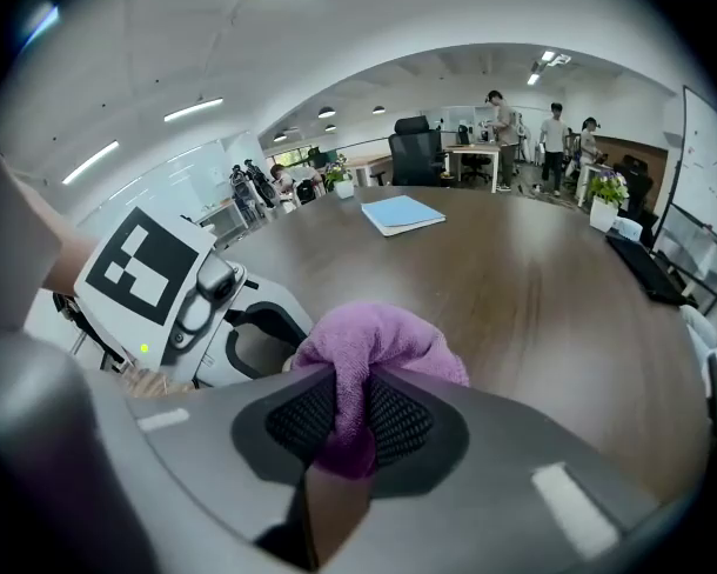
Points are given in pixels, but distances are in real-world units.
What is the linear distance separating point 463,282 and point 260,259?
45.3 centimetres

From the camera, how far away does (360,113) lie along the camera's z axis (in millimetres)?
3670

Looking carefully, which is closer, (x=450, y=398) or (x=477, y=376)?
(x=450, y=398)

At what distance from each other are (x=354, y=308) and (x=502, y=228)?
373 mm

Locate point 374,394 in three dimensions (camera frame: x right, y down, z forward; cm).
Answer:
(0.9, 6.3, 9.6)

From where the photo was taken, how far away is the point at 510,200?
0.388 metres

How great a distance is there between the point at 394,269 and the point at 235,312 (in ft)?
0.726

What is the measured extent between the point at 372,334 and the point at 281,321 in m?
0.104

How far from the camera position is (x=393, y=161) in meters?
1.576

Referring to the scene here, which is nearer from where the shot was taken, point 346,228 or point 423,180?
point 346,228

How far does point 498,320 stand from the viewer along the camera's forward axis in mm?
171

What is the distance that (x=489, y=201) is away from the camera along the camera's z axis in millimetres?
399

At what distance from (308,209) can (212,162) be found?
5.041m

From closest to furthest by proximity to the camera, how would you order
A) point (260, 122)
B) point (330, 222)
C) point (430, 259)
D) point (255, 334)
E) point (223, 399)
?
point (223, 399) → point (255, 334) → point (430, 259) → point (330, 222) → point (260, 122)

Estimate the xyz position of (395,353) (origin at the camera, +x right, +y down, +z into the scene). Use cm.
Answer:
(2.4, 4.3, 11.1)

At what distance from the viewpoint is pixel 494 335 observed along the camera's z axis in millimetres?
161

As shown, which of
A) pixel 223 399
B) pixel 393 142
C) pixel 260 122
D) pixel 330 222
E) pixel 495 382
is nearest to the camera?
pixel 223 399

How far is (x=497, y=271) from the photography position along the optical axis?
223mm

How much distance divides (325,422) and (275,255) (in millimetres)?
407

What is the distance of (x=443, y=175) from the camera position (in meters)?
1.771

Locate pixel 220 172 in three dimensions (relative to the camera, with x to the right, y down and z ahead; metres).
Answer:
(-3.545, -2.896, 3.333)

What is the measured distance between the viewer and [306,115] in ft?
11.626

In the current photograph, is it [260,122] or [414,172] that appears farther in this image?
[260,122]
